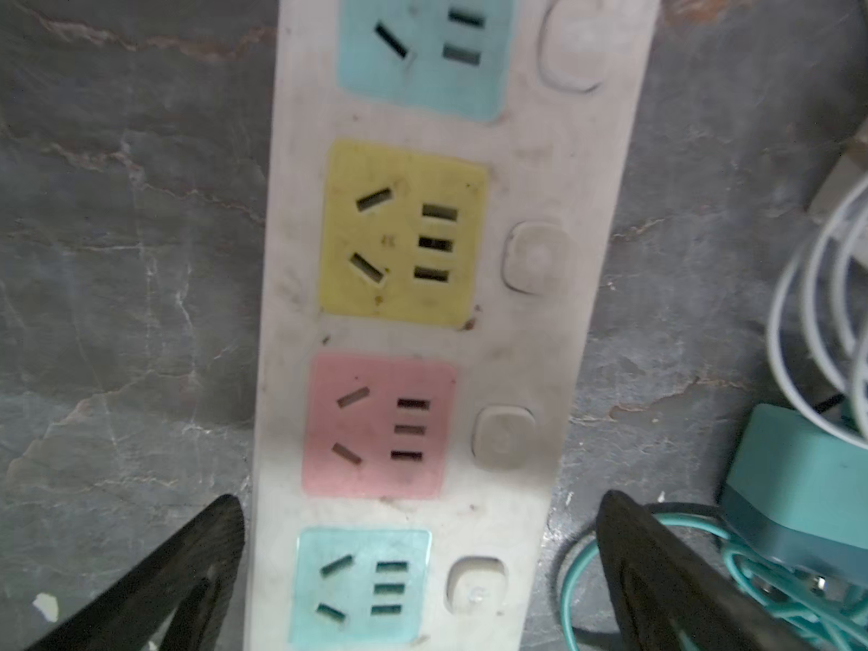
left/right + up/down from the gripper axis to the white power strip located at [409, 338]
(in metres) 0.002 left; 0.044 up
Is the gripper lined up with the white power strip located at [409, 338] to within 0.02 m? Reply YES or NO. NO
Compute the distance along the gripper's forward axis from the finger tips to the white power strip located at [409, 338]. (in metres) 0.011
